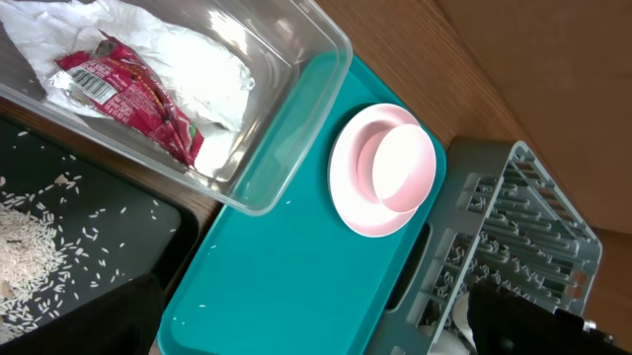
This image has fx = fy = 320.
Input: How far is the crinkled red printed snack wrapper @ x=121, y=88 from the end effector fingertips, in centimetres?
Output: Approximately 24.2cm
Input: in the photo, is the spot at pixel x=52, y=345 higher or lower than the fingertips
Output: Lower
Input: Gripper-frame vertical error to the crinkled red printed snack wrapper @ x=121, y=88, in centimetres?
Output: Up by 2.6cm
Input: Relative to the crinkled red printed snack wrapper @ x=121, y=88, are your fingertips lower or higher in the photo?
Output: Lower
